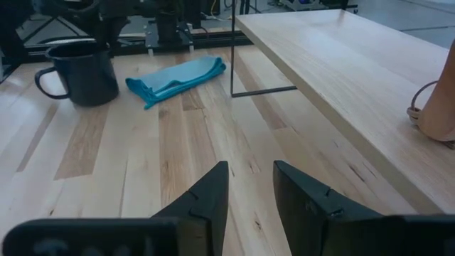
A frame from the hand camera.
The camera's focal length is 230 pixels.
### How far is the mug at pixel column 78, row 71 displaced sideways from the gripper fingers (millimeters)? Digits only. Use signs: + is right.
-258

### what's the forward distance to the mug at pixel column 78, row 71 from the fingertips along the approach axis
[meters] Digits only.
0.291

